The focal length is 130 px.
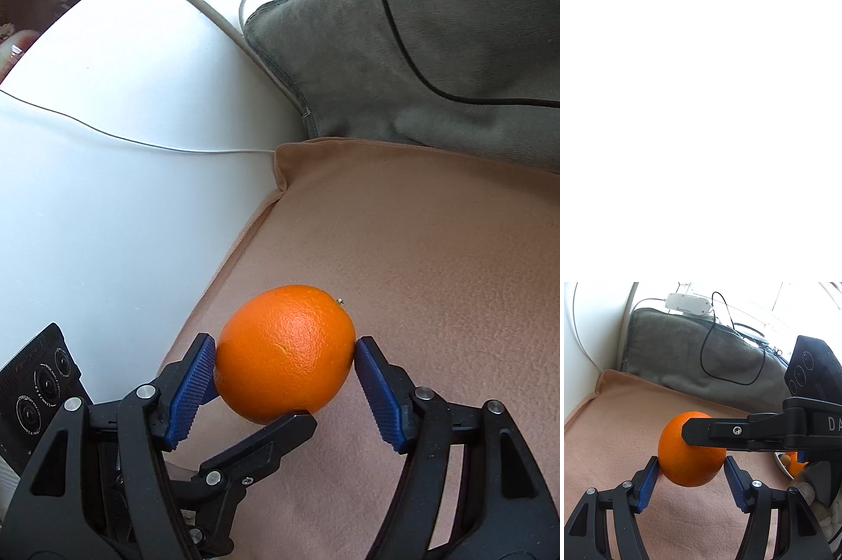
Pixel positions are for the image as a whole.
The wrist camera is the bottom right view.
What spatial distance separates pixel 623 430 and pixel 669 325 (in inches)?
9.41

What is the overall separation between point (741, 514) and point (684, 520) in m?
0.087

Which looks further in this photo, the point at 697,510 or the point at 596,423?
the point at 596,423

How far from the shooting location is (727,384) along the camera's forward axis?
1.015 feet

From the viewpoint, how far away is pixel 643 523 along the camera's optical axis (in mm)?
103

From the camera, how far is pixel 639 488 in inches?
2.62

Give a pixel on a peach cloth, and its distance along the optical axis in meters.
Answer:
[609, 432], 0.174 meters

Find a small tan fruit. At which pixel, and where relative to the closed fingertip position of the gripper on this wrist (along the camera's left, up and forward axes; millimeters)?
[785,459], offset (-195, -46, 112)

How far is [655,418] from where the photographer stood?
9.44 inches

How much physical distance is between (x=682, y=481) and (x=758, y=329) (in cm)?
82.7

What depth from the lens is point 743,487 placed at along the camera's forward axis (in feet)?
0.242

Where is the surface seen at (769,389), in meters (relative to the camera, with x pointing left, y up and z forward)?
(-0.176, 0.084, 0.311)

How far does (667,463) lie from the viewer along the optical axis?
9.6 cm

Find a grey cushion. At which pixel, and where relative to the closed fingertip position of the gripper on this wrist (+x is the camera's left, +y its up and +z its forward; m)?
(695, 357), offset (0.005, 0.180, 0.140)

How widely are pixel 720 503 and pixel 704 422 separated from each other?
0.466 feet

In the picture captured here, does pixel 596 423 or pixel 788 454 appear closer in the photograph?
pixel 596 423

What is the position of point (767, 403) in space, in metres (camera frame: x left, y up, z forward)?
(-0.182, 0.049, 0.336)

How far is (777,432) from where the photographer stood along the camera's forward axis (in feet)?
0.167

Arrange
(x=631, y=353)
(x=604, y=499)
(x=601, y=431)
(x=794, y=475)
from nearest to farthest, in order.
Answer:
(x=604, y=499) < (x=601, y=431) < (x=794, y=475) < (x=631, y=353)

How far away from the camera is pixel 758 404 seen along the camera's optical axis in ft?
1.106
